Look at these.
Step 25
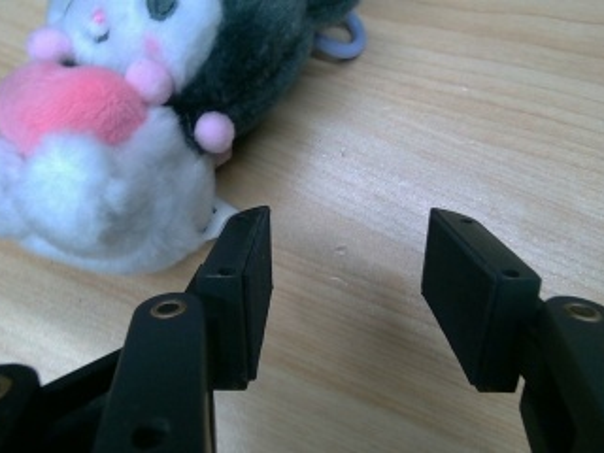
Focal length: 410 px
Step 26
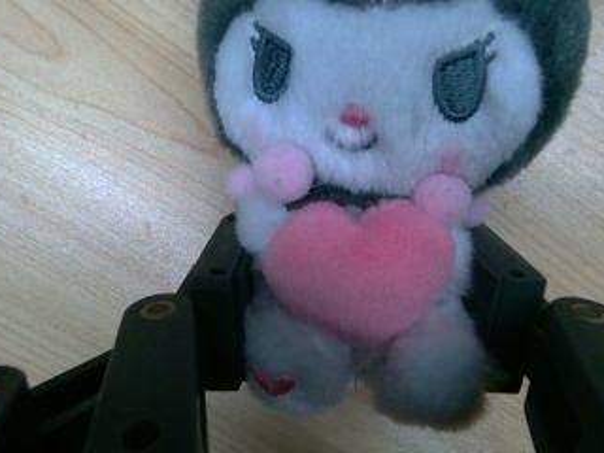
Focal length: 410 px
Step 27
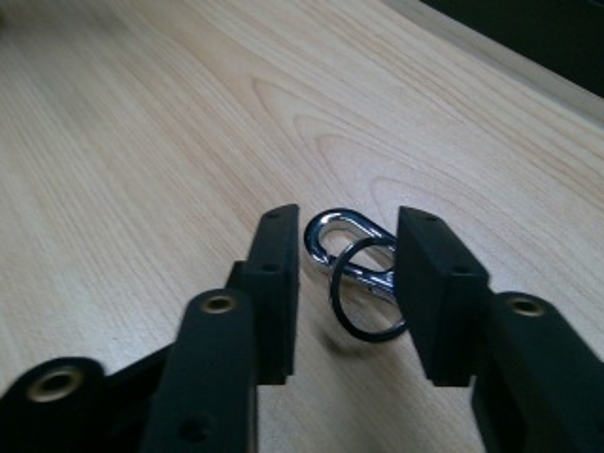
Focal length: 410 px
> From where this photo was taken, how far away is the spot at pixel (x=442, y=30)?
7.2 in
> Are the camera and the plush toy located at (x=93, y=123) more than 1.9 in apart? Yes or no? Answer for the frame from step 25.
yes
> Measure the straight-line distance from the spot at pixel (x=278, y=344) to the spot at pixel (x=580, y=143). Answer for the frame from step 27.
5.3 in
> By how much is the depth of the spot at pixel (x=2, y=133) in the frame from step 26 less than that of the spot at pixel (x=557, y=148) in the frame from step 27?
1.2 in
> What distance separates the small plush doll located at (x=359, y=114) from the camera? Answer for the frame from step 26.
2.6 in
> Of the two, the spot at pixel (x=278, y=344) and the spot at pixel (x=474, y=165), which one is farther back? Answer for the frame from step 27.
the spot at pixel (x=474, y=165)
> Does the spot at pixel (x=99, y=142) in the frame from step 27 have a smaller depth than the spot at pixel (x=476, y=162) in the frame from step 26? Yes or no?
no
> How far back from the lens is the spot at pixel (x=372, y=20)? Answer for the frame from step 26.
2.4 in
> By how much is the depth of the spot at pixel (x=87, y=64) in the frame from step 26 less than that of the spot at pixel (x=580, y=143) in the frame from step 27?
1.3 in
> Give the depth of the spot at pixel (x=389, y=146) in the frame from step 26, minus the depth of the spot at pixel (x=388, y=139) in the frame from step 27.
-3.5 in
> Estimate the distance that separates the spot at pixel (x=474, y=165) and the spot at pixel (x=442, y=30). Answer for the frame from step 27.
3.1 in
